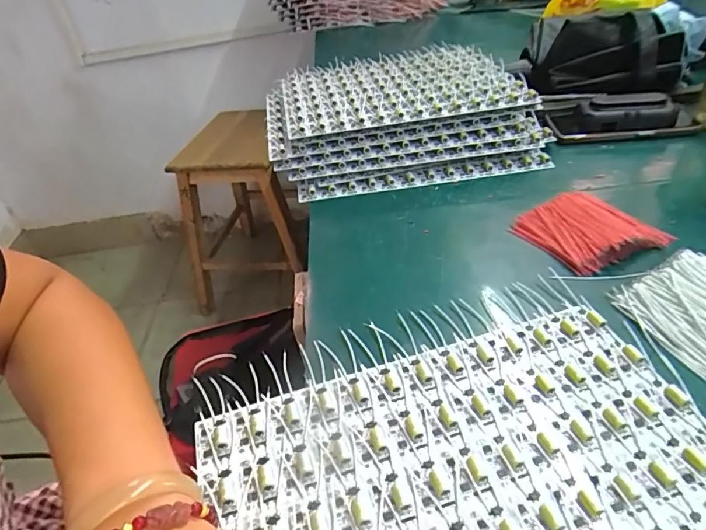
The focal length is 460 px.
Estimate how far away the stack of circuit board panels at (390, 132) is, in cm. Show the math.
Endpoints: (267, 139), (540, 99)
Physical size ≈ 36.9 cm
Apparent size = √((540 - 267)² + (139 - 99)²) = 276 px
Distance = focal length · physical size / apparent size = 460 · 36.9 / 276 = 61.5 cm
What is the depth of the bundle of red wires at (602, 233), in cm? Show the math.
Endpoints: (509, 230), (674, 239)
Physical size ≈ 14.8 cm
Apparent size = √((674 - 509)² + (239 - 230)²) = 165 px
Distance = focal length · physical size / apparent size = 460 · 14.8 / 165 = 41.3 cm
